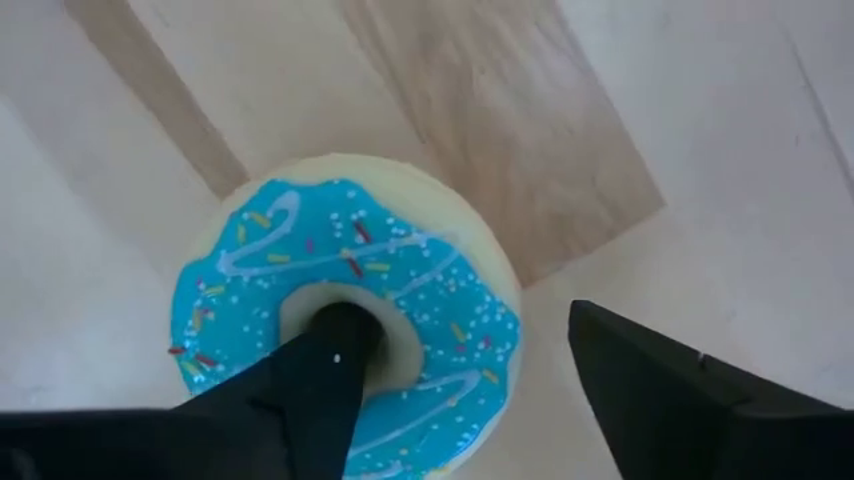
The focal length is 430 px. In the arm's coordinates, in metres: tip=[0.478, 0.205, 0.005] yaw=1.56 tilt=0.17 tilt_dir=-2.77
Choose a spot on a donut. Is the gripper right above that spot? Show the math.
Donut: at (351, 231)
Spot straight below the gripper: (470, 315)
Error right in the image: about -0.024 m
Error up in the image: about 0.025 m
Image right, in the arm's axes = (cos(yaw), sin(yaw)) = (cos(1.56), sin(1.56)) = (0.011, 1.000)
Image up, in the arm's axes = (-sin(yaw), cos(yaw)) = (-1.000, 0.011)
Move = error right * image right + error up * image up = -0.024 * (0.011, 1.000) + 0.025 * (-1.000, 0.011) = (-0.025, -0.024) m
Target = tip + move = (0.478, 0.205) + (-0.025, -0.024) = (0.453, 0.181) m
Distance to move = sqrt((-0.025)^2 + (-0.024)^2) = 0.035 m
Lined up (within 0.02 m)? 0.035 >= 0.02, so no
